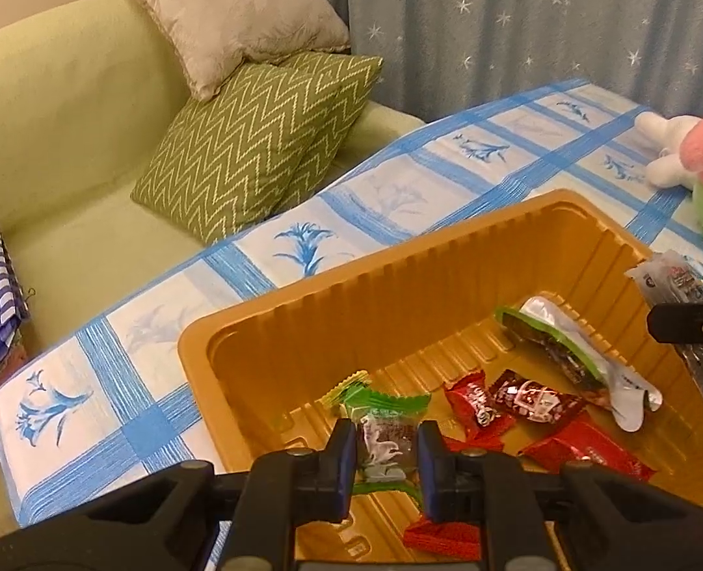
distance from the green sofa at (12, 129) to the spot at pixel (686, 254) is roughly 1131 millimeters
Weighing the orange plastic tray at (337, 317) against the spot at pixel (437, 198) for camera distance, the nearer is the orange plastic tray at (337, 317).
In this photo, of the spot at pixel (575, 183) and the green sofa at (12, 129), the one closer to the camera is the spot at pixel (575, 183).
